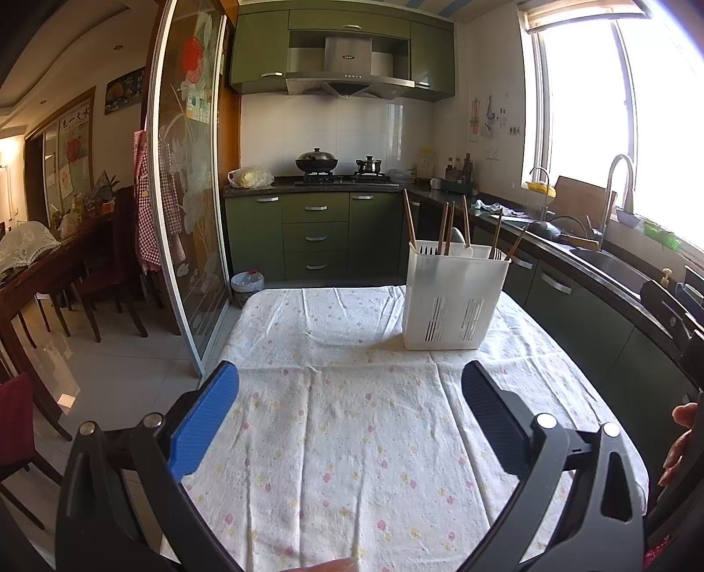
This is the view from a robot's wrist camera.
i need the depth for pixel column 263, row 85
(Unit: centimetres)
158.2 cm

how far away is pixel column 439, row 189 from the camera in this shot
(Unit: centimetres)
193.6 cm

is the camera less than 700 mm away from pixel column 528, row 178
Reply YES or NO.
NO

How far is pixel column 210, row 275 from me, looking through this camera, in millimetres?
1505 mm

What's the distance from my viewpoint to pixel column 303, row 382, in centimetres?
34.5 cm

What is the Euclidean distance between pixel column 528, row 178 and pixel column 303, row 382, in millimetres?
1743 mm

